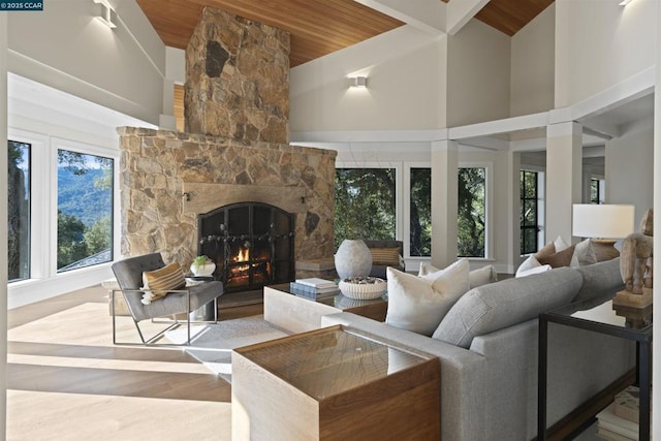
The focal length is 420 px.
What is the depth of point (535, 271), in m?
2.697
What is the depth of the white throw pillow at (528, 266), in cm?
305.3
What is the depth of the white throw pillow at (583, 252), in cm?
367.2
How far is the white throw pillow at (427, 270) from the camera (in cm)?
280.3
